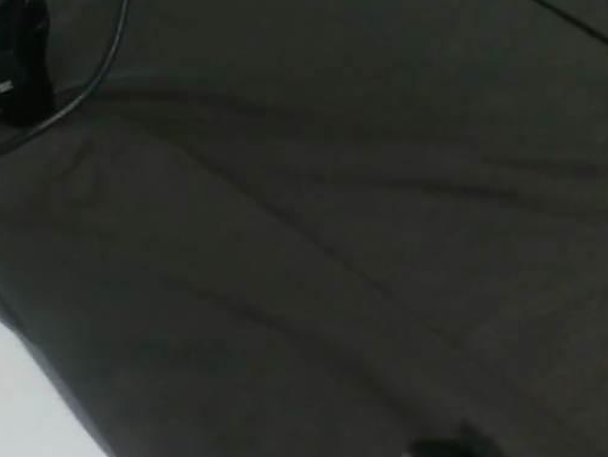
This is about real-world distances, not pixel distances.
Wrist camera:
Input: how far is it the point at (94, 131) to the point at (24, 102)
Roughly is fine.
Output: 4 cm
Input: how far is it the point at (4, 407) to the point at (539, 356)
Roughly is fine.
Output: 24 cm
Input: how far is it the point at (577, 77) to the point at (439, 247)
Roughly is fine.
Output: 14 cm
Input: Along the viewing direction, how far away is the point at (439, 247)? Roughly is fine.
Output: 53 cm
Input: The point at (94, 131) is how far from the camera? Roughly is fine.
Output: 56 cm
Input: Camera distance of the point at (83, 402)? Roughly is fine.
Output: 47 cm
